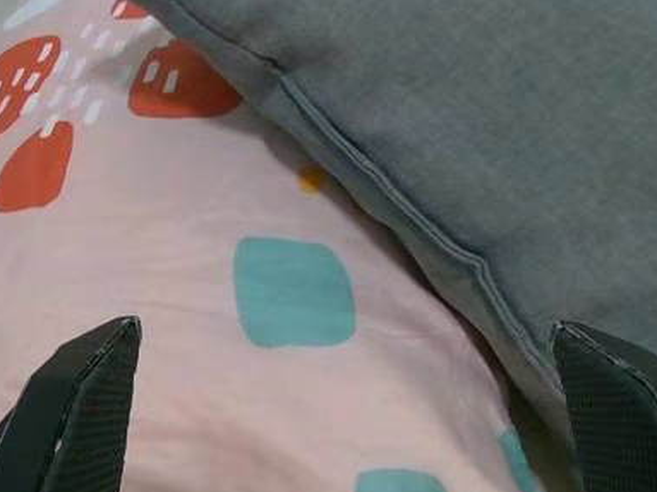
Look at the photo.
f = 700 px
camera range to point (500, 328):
26.2 centimeters
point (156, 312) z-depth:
27.8 centimeters
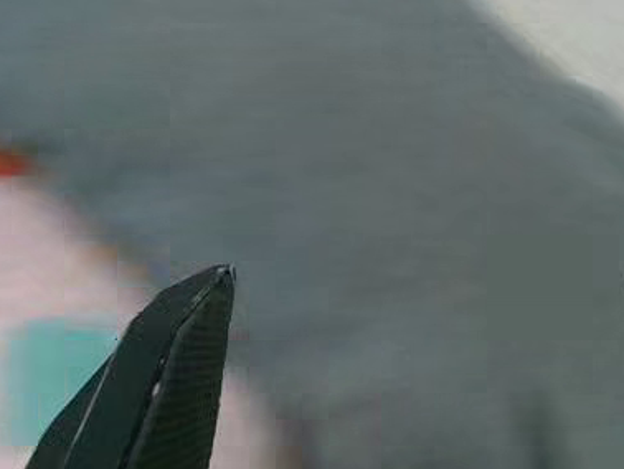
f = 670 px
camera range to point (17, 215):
32.6 centimeters
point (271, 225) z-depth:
24.4 centimeters
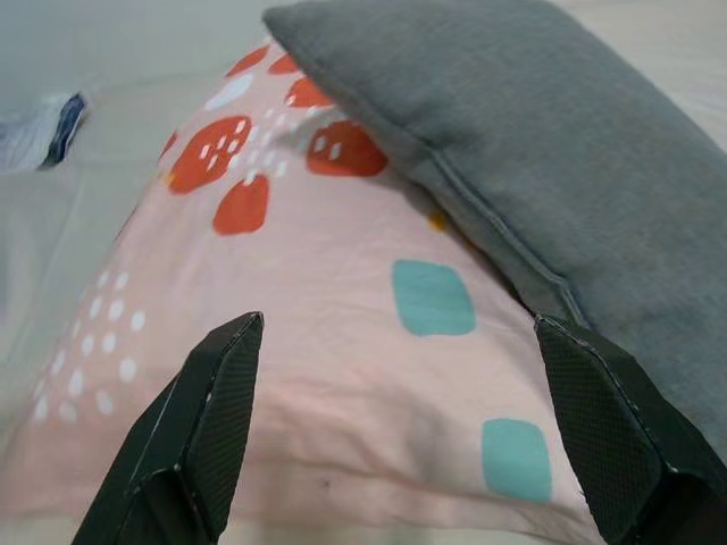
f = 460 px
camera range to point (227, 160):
36.2 centimeters
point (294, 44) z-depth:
26.8 centimeters
